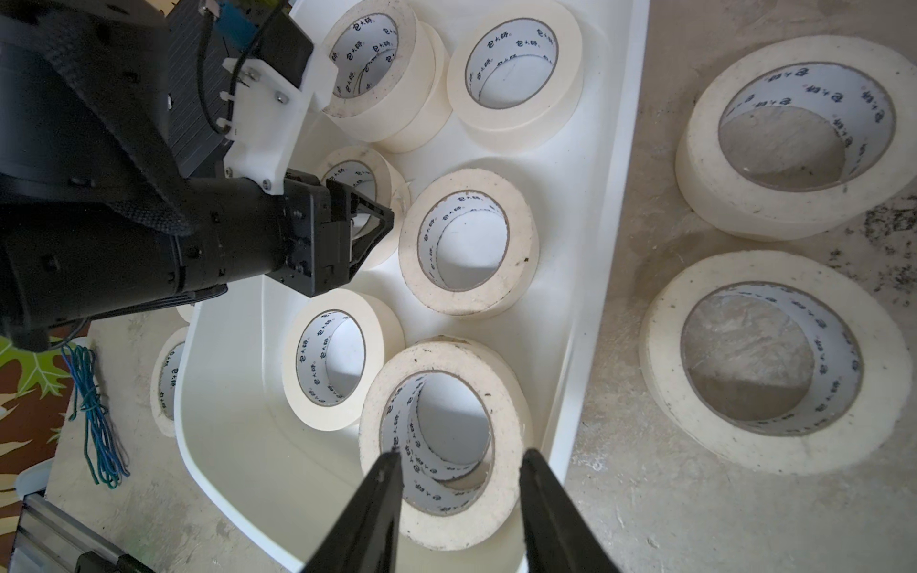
Compared with the top roll near 530,32, is the art tape roll near 756,211 on the right or the left in the picture?
=> right
In this wrist-camera image, is the top roll near 530,32 closer to the camera than the art tape roll near 756,211 or farther from it?
=> farther
Direction in the image for moving the art tape roll near 756,211 to the top roll near 530,32? Answer up or down.
=> up
